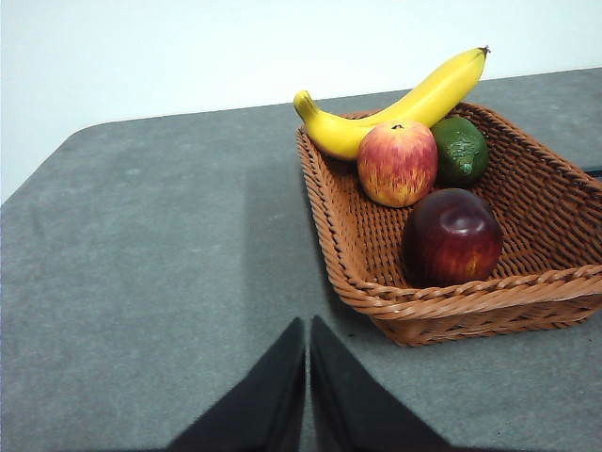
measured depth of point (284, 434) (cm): 8.6
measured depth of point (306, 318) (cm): 28.9
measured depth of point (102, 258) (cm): 36.4
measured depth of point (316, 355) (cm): 10.3
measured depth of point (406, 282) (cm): 30.0
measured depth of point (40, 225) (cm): 41.8
